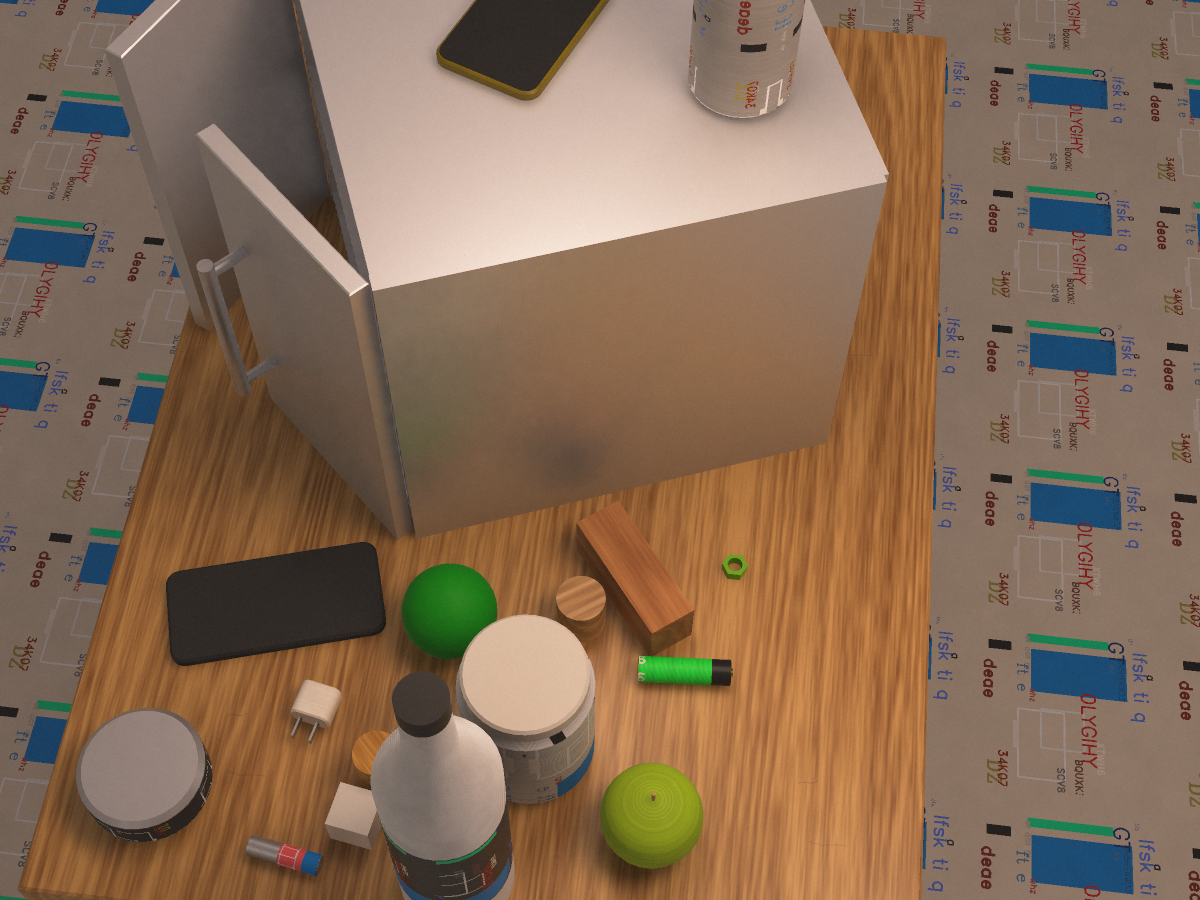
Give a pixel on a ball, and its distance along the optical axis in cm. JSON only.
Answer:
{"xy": [447, 609], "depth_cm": 119.5}

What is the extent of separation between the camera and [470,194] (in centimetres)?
106.5

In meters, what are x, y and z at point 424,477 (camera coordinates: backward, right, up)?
(-1.223, -0.122, -0.019)

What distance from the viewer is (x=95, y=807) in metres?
1.15

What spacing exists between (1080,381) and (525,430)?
1339 mm

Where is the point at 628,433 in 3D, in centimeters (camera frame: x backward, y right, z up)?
(-124.7, 2.0, 1.2)

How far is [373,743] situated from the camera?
3.824 feet

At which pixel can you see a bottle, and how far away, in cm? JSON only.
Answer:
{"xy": [442, 799], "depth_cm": 96.9}

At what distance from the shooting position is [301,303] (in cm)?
112.1

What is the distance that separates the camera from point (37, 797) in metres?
2.05

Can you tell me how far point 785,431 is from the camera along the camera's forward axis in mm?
1306

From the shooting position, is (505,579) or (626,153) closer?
(626,153)

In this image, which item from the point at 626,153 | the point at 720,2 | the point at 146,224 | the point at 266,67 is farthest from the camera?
the point at 146,224

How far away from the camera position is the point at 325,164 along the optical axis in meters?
1.47

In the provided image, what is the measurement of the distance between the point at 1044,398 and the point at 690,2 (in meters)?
1.32

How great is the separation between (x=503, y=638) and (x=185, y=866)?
26.9 centimetres

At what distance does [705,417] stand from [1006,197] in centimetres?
139.0

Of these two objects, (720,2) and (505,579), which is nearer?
(720,2)

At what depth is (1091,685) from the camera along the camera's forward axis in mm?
2128
